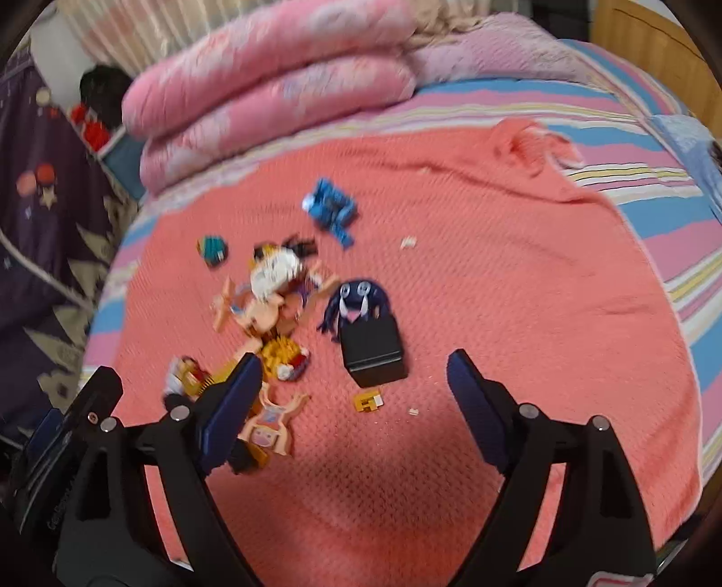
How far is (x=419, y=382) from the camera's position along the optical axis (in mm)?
230

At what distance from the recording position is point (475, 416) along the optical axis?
3.20 inches

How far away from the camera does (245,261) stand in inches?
14.50

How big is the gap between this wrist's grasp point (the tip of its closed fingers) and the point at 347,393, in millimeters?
130

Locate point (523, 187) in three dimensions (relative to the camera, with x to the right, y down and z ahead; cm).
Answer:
(21.7, -12.8, 30.1)

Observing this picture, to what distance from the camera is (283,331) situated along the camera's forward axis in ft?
0.915

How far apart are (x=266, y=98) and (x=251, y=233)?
29.4 centimetres

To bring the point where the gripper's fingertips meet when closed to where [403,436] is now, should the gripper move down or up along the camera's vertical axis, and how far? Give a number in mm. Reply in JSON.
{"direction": "down", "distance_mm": 90}

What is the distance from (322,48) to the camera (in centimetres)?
38.1

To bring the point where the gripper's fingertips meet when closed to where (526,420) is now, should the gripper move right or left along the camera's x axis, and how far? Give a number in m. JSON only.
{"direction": "right", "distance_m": 0.049}

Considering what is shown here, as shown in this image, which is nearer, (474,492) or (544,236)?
(474,492)

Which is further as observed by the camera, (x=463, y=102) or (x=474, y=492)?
(x=463, y=102)

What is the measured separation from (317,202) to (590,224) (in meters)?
0.357

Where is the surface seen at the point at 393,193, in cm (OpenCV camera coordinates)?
(4.8, -12.3, 35.4)

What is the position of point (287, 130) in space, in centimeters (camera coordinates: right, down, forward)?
(-14.5, -32.3, 50.2)

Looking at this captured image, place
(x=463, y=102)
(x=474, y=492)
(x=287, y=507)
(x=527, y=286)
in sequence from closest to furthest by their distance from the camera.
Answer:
(x=474, y=492)
(x=287, y=507)
(x=527, y=286)
(x=463, y=102)

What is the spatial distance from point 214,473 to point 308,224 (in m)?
0.329

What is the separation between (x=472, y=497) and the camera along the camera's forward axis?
15.7 cm

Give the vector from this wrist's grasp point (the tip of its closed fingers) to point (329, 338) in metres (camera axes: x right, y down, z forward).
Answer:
(-0.029, 0.017, 0.148)

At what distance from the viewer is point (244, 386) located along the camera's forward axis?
0.297 ft

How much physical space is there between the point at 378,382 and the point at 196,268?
1.100 ft

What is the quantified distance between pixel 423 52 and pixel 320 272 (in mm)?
599

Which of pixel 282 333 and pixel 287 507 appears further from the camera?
pixel 282 333

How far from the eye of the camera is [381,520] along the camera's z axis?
0.165 meters

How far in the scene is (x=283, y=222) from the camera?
0.386 metres

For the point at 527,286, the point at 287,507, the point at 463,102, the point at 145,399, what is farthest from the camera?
the point at 463,102

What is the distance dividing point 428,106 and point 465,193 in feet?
0.972
